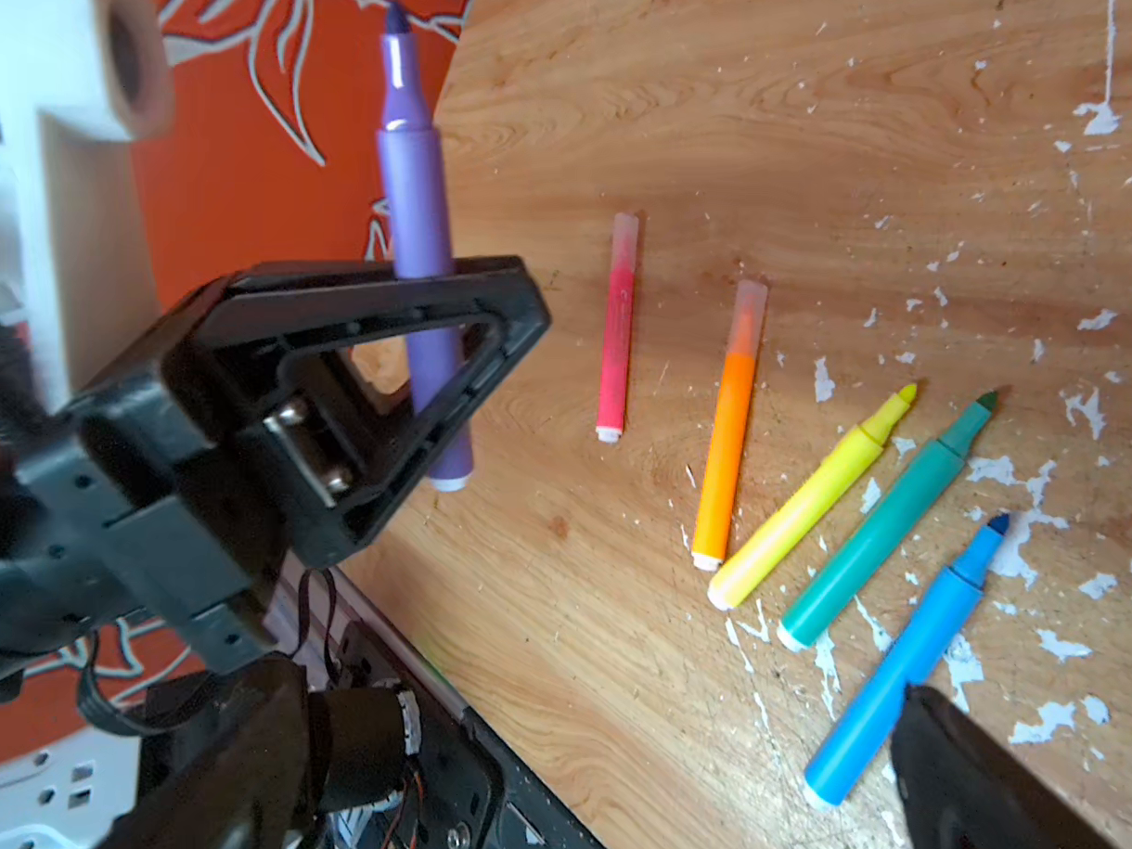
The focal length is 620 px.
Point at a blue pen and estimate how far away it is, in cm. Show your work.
Position in the image: (901, 662)
Opposite edges: (815, 800), (1008, 516)
Span in the image = sqrt((1008 - 815)^2 + (800 - 516)^2) = 343 px
Physical span ≈ 12.1 cm
Depth = focal length * physical span / span in the image = 620 * 12.1 / 343 = 21.9 cm
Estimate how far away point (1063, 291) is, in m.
0.236
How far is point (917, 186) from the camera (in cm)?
28.4
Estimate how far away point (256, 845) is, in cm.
8.4
